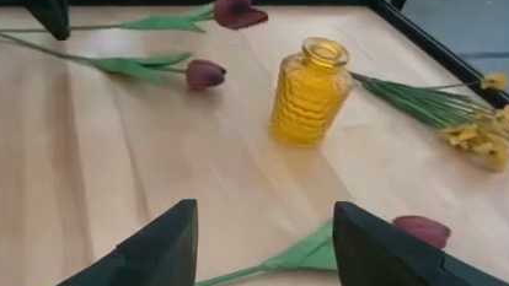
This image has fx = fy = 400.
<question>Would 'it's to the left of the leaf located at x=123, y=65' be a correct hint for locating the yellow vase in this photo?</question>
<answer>No.</answer>
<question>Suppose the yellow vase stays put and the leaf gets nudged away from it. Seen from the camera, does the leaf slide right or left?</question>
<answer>Left.</answer>
